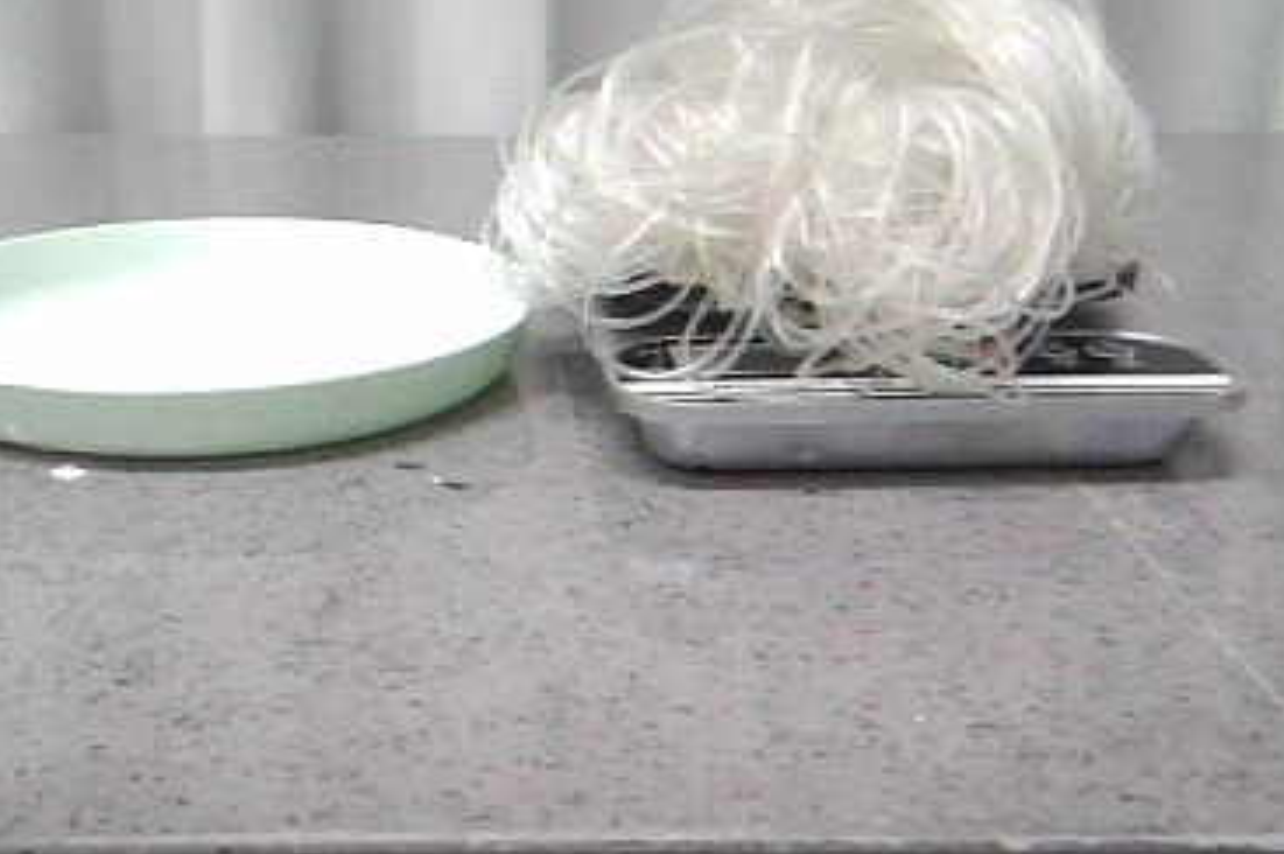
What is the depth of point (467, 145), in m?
0.852
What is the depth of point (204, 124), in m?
0.850
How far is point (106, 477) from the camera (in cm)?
40.3
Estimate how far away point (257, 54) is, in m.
0.834
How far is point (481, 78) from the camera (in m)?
0.836
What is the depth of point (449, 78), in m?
0.848
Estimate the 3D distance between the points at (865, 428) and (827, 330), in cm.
2.5
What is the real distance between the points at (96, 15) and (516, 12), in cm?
23.6
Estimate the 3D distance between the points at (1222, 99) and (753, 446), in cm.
63.6
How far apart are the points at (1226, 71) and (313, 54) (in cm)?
47.1
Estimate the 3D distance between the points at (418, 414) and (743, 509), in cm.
8.7
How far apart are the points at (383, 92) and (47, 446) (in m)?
0.547
